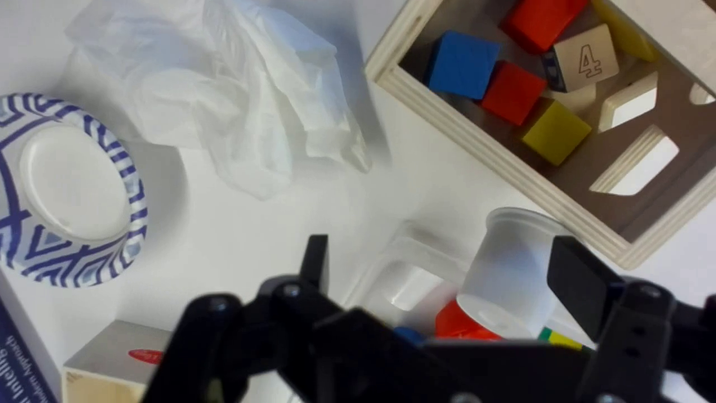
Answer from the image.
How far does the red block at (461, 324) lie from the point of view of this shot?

about 0.308 m

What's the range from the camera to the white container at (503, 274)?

about 0.189 m

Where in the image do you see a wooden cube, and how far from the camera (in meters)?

(556, 133), 0.275 m

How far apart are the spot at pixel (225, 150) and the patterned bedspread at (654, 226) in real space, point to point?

I can't find the patterned bedspread in this picture.

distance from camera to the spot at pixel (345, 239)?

about 0.337 m

